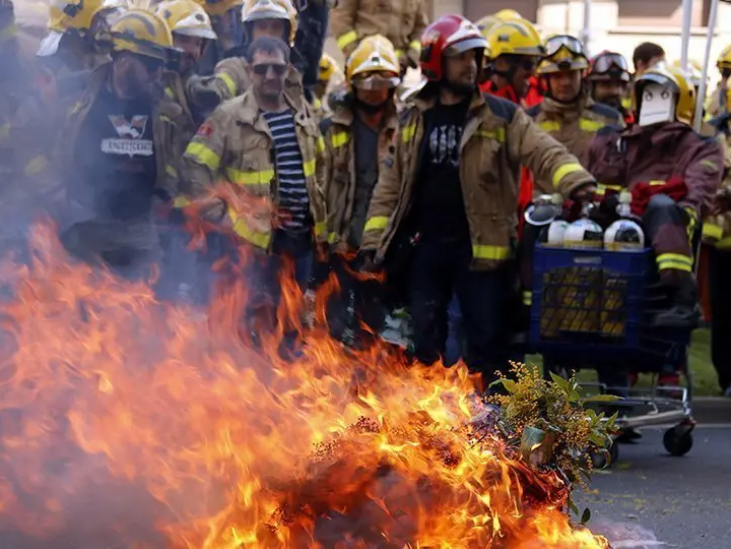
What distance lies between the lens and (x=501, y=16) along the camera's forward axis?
11.5m

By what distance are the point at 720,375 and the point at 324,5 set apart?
11.5 feet

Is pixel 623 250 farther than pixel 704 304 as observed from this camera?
No

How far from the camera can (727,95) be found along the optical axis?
10864 mm

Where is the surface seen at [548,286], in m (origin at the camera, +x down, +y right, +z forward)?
(0.06, 0.90, 8.27)

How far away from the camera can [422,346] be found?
28.2ft

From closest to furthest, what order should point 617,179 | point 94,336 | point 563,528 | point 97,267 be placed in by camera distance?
point 563,528
point 94,336
point 97,267
point 617,179

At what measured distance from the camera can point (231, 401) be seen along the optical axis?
4.98m

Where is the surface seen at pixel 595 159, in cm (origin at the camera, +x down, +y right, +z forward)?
(-64, 127, 934)

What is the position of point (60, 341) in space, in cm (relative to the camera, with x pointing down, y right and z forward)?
(22, -101, 557)

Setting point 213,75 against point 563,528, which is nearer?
point 563,528

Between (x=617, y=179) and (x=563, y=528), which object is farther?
(x=617, y=179)

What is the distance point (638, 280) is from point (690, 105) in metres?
2.17

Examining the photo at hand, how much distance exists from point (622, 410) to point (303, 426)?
177 inches

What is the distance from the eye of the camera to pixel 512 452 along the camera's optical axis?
14.9 ft

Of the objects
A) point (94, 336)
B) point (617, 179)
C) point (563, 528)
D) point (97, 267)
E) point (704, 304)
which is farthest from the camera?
point (704, 304)

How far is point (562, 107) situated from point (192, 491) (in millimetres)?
6112

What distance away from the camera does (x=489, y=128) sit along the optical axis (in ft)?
27.4

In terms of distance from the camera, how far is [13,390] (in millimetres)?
5884

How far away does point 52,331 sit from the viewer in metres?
5.63

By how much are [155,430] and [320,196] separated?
394 centimetres

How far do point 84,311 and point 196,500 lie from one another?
1195mm

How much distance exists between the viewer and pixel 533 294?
8.31 metres
